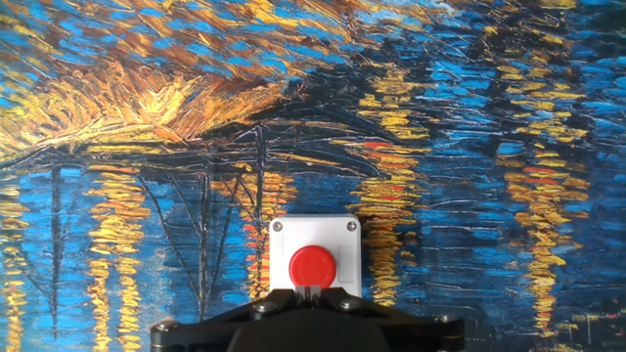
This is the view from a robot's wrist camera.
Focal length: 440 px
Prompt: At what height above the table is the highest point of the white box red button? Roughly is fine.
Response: 84 millimeters

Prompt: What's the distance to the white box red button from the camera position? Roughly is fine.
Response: 299 millimeters

